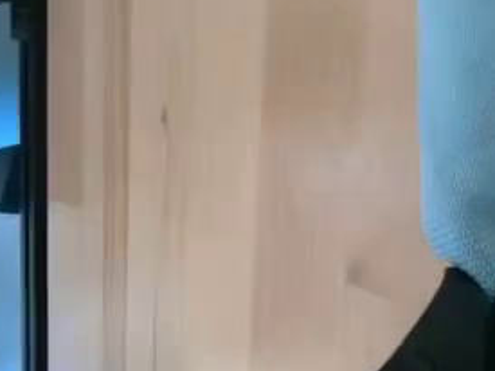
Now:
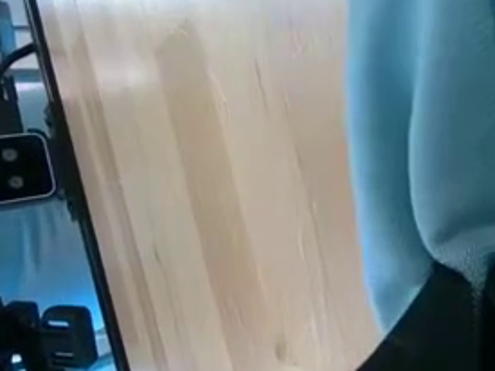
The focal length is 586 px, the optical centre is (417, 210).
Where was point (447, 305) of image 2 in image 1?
on the gripper
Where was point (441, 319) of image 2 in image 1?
on the gripper
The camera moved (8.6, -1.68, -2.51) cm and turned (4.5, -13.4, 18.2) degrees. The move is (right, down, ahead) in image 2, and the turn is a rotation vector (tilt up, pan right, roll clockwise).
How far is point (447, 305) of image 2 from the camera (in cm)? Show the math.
Same point in image 1: it moves with the camera, so can't triangulate
Depth by eye ≈ 8.8 cm
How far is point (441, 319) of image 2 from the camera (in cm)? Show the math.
Same point in image 1: it moves with the camera, so can't triangulate
Depth by eye ≈ 8.2 cm
